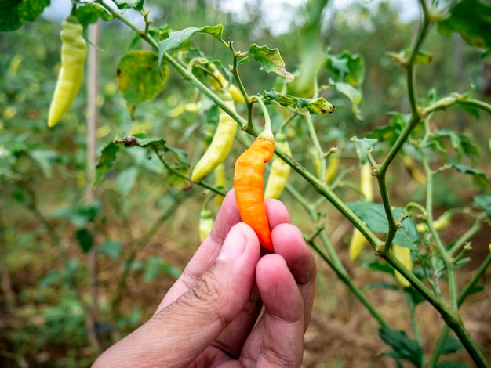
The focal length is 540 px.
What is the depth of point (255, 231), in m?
0.233
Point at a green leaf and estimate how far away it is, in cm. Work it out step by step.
Pixel: (383, 223)
Edge pixels: (347, 203), (419, 240)
Apparent size = √((419 − 347)² + (240 − 203)²) = 81 px
True size ≈ 4.0 cm
Depth = focal length × true size / apparent size = 540 × 4.0 / 81 = 26.7 cm
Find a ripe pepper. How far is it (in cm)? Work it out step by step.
Pixel: (254, 186)
Edge pixels: (257, 136), (263, 246)
Apparent size = √((263 − 257)² + (246 − 136)²) = 110 px
True size ≈ 4.6 cm
Depth = focal length × true size / apparent size = 540 × 4.6 / 110 = 22.6 cm
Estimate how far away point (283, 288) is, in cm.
22.1
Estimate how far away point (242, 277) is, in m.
0.222
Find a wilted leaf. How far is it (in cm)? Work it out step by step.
Pixel: (300, 102)
Edge pixels: (263, 95), (334, 109)
Apparent size = √((334 − 263)² + (109 − 95)²) = 72 px
True size ≈ 3.1 cm
Depth = focal length × true size / apparent size = 540 × 3.1 / 72 = 23.2 cm
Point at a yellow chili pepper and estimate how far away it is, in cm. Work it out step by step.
Pixel: (68, 69)
Edge pixels: (54, 125), (76, 18)
Apparent size = √((76 − 54)² + (125 − 18)²) = 109 px
True size ≈ 6.0 cm
Depth = focal length × true size / apparent size = 540 × 6.0 / 109 = 29.7 cm
